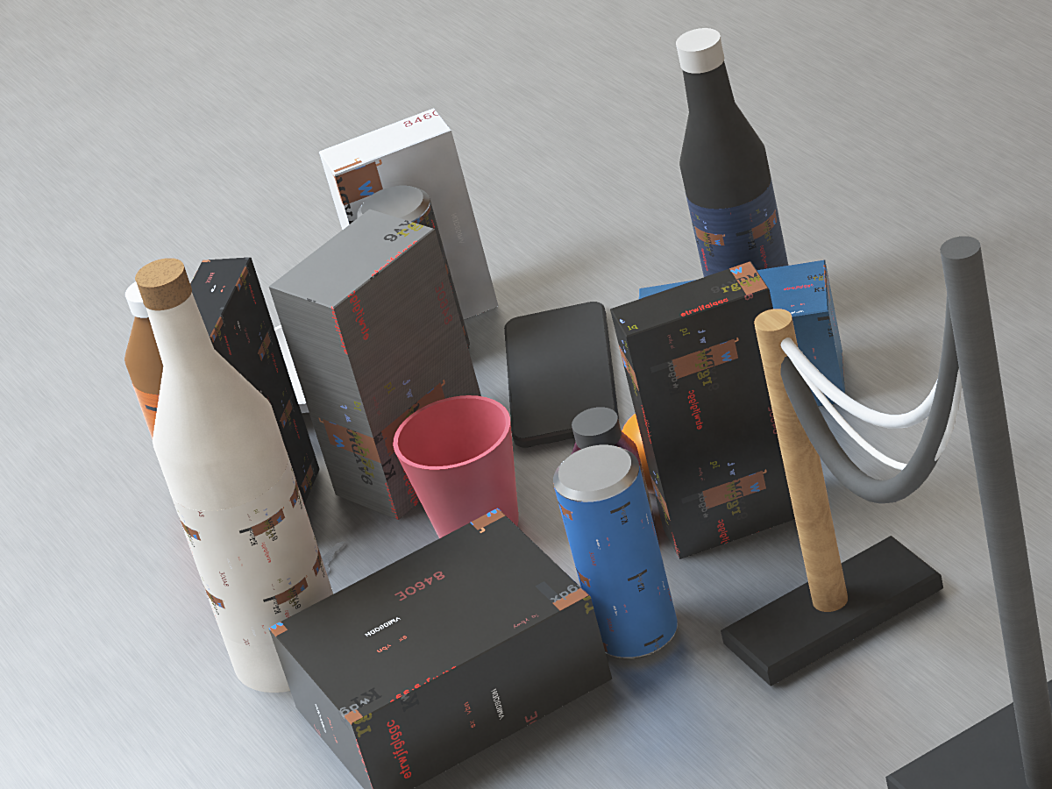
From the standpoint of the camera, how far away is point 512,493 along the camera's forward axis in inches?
76.94

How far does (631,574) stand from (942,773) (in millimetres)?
235

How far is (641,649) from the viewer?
1.83 meters

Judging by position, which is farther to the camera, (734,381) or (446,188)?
(446,188)

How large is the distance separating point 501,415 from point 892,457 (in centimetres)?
25.9

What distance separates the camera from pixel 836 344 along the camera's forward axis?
6.558ft

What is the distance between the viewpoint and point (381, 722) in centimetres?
175.2

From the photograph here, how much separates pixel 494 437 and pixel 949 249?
0.57 metres

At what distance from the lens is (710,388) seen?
1.84 meters

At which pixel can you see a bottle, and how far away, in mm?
(229, 483), 1792 mm

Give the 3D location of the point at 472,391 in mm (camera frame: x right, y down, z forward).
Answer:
(-36, -2, 2030)

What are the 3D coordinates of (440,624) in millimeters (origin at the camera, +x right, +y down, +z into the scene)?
(-52, 140, 1798)

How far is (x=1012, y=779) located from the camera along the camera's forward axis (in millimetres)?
1663

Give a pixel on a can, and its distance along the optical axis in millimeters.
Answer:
(616, 549), 1785 millimeters

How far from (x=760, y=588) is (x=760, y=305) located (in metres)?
0.18

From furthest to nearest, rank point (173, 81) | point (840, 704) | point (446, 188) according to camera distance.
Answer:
point (173, 81) > point (446, 188) > point (840, 704)

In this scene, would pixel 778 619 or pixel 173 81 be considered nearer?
pixel 778 619

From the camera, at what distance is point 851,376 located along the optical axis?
6.658ft

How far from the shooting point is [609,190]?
229.3 cm
